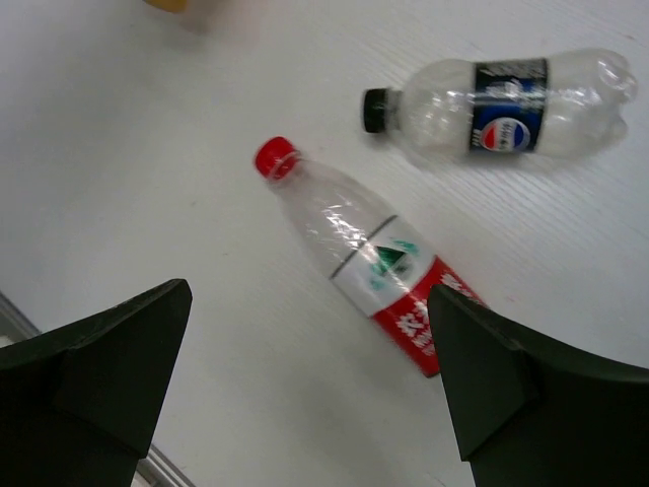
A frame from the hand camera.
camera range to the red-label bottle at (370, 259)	25 cm.
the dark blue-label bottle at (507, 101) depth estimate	23 cm.
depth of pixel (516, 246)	28 cm.
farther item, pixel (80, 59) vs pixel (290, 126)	Pixel (80, 59).
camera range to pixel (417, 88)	26 cm.
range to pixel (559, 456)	7 cm.
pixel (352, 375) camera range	31 cm.
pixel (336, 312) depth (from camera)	32 cm.
